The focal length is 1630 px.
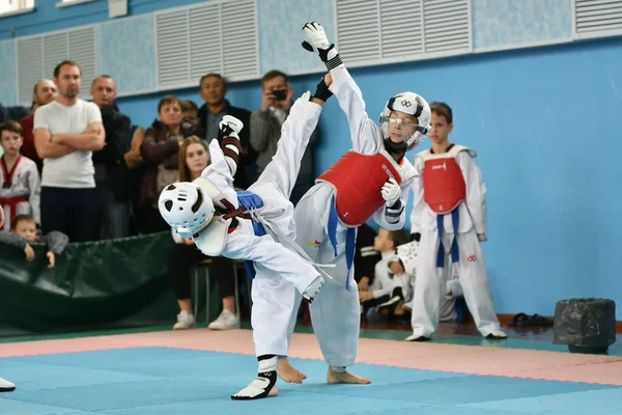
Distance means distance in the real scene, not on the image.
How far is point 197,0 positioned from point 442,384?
10424 millimetres

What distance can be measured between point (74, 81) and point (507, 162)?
3.84 metres

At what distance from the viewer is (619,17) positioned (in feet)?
42.7

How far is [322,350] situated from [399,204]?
0.91 metres

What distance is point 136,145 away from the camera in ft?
52.8

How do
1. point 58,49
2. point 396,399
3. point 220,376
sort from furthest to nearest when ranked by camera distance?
1. point 58,49
2. point 220,376
3. point 396,399

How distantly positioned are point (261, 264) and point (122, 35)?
1170 cm

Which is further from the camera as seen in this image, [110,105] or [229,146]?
[110,105]

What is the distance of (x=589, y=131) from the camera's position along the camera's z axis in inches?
531

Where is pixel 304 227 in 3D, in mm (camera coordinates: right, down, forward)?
(-36, 109, 8810)

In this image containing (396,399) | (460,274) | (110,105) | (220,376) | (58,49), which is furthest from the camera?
(58,49)

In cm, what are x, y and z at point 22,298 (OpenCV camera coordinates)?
(-252, 79, 1422)

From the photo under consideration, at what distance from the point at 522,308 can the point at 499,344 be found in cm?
250

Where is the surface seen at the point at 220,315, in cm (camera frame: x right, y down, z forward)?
(-82, 98, 1475)

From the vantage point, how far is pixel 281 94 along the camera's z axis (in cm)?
1548

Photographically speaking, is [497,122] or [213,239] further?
[497,122]

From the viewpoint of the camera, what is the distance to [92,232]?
48.4ft

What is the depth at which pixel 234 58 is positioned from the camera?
17.7m

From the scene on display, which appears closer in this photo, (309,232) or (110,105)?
(309,232)

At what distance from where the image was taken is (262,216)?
8.32 meters

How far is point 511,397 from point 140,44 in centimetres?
1198

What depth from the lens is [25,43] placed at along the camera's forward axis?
21.2m

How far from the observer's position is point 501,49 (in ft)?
46.6
